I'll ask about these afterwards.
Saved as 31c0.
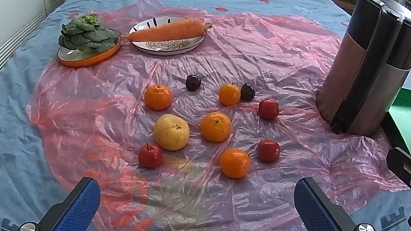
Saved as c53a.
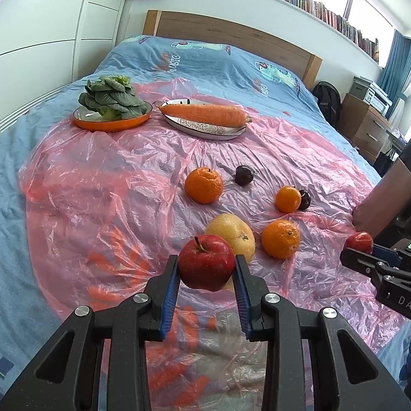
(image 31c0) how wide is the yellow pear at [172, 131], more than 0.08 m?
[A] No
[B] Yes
A
